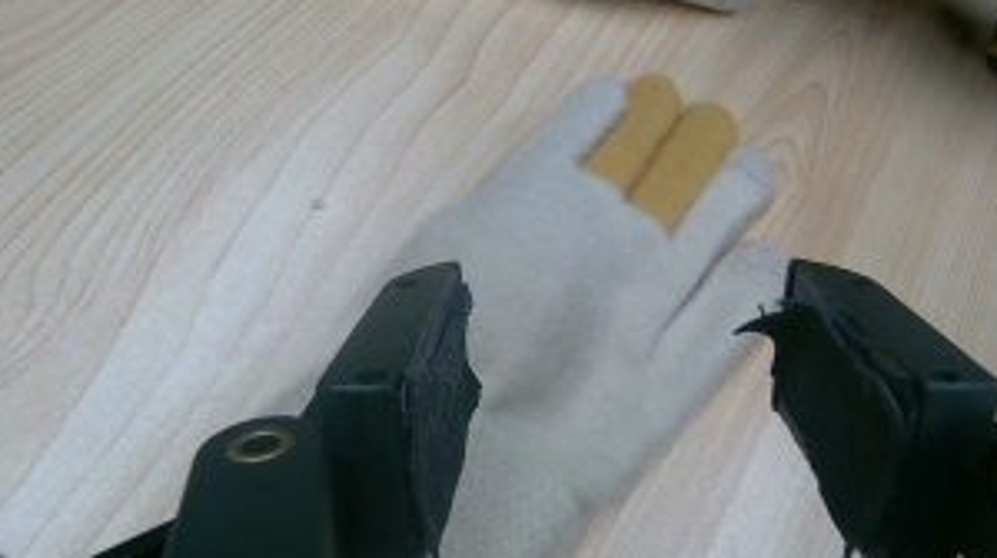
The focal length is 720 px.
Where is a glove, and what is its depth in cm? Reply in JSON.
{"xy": [616, 293], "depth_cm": 21.7}
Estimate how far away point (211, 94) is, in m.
0.23
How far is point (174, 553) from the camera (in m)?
0.06
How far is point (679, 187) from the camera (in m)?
0.24
